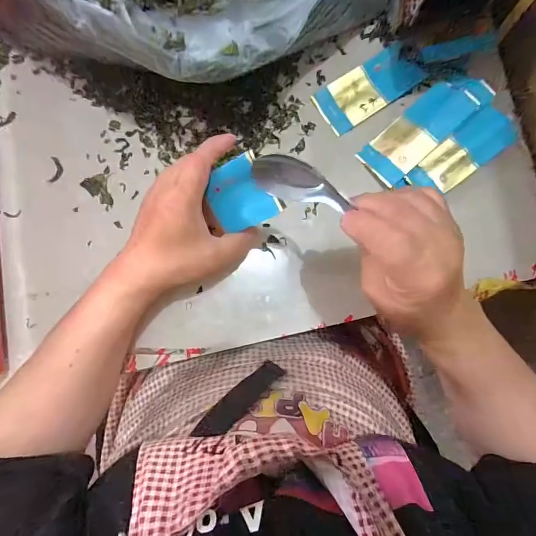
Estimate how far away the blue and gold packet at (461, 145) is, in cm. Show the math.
Edge pixels: (413, 185), (507, 116)
True span: about 12.8 cm
Apparent span = sqrt((507 - 413)^2 + (185 - 116)^2) = 117 px
Focal length: about 350 px
Distance from the camera = focal length * true span / apparent span = 350 * 12.8 / 117 = 38.3 cm
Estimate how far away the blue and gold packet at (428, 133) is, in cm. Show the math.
Edge pixels: (371, 171), (479, 79)
True span: about 15.6 cm
Apparent span = sqrt((479 - 371)^2 + (171 - 79)^2) = 142 px
Distance from the camera = focal length * true span / apparent span = 350 * 15.6 / 142 = 38.5 cm
